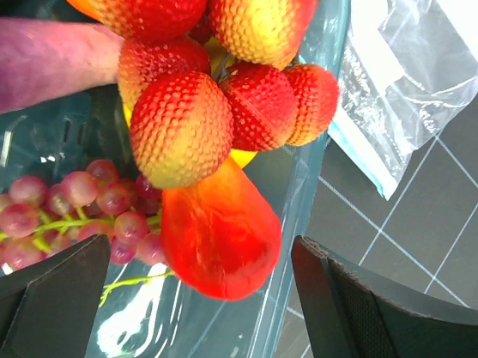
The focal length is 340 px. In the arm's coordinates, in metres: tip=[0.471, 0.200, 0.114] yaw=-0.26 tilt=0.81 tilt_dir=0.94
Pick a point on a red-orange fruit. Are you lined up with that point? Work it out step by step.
Red-orange fruit: pixel (220, 231)
Going straight down, the gripper lands at: (198, 241)
Offset right in the picture ≈ 0.008 m
Offset up in the picture ≈ 0.006 m
Picture right, in the arm's axes = (cos(yaw), sin(yaw)) = (cos(-0.26), sin(-0.26)) = (0.966, -0.257)
Picture up, in the arm's axes = (-sin(yaw), cos(yaw)) = (0.257, 0.966)
Move = offset right × picture right + offset up × picture up = 0.008 × (0.966, -0.257) + 0.006 × (0.257, 0.966) = (0.009, 0.004) m
New position = tip + move = (0.471, 0.200) + (0.009, 0.004) = (0.480, 0.204) m
Distance to move = √(0.009² + 0.004²) = 0.010 m
Lined up (within 0.02 m)? 0.010 < 0.02, so yes
